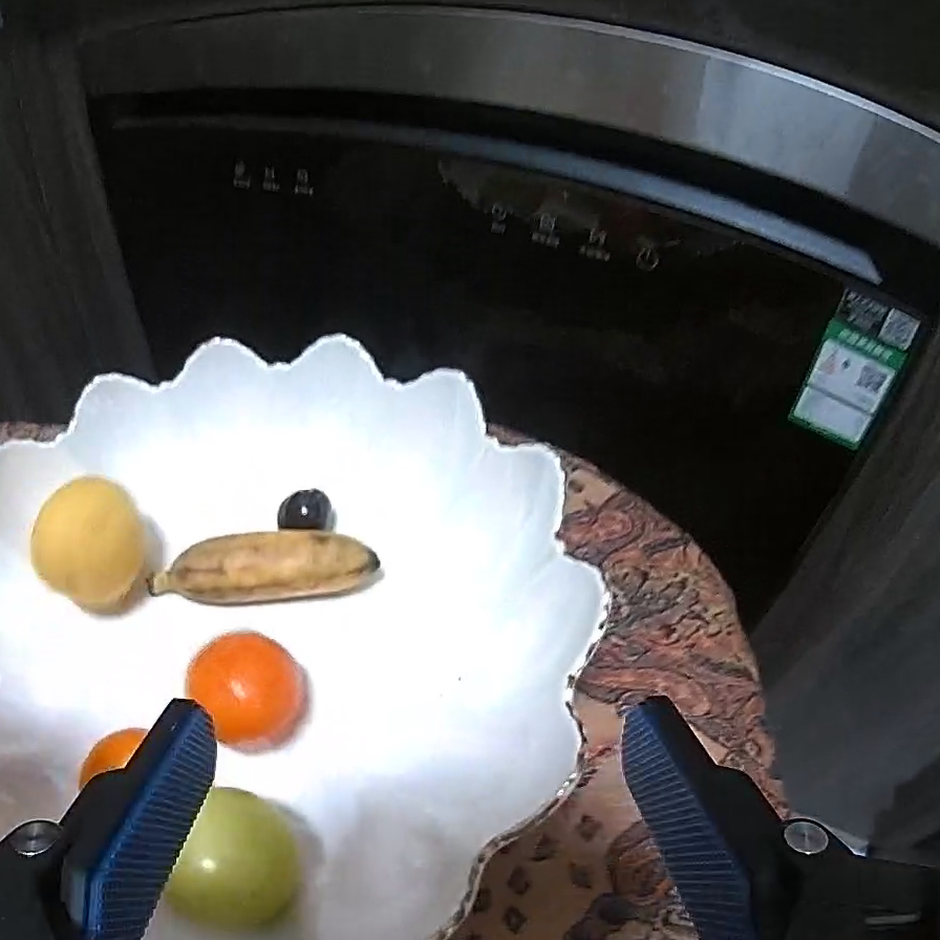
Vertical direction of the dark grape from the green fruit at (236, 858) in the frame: up
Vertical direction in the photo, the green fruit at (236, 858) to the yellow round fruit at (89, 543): up.
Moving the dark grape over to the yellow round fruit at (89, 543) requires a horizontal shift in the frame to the left.
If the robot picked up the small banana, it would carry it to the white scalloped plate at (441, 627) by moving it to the right in the frame.
